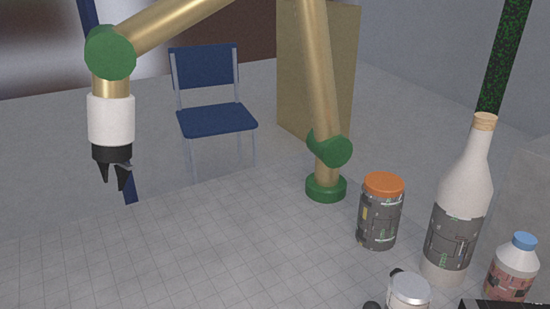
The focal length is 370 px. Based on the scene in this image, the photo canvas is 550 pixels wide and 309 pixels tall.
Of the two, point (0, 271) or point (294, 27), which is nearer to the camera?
point (0, 271)

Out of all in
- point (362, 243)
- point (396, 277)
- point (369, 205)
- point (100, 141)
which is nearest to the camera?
point (396, 277)

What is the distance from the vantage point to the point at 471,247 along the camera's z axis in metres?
0.593

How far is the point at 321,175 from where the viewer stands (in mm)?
835

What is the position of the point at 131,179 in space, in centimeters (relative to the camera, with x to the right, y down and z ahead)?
(-63.4, 11.2, 163.3)

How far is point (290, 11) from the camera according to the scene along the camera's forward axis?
2686mm

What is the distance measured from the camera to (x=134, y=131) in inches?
25.25

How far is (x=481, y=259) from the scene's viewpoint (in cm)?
176.6

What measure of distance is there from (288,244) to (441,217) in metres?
0.288

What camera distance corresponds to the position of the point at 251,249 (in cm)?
71.6

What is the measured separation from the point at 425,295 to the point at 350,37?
230.1 cm

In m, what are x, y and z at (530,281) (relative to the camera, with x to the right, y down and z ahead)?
(0.382, 0.191, 0.555)

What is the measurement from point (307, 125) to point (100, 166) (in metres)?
2.291

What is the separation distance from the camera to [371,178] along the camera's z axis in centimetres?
67.7

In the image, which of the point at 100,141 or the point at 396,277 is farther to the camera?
the point at 100,141

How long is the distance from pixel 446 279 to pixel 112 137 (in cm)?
60.5

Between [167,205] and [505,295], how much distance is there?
668 millimetres

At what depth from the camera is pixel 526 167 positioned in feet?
4.857

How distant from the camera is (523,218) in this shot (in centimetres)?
154.1

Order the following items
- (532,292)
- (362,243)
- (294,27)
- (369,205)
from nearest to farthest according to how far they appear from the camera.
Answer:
1. (369,205)
2. (362,243)
3. (532,292)
4. (294,27)

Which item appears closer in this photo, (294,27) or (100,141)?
(100,141)

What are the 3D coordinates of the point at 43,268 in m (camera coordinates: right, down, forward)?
(-0.422, 0.208, 0.677)

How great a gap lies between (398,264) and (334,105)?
12.85 inches
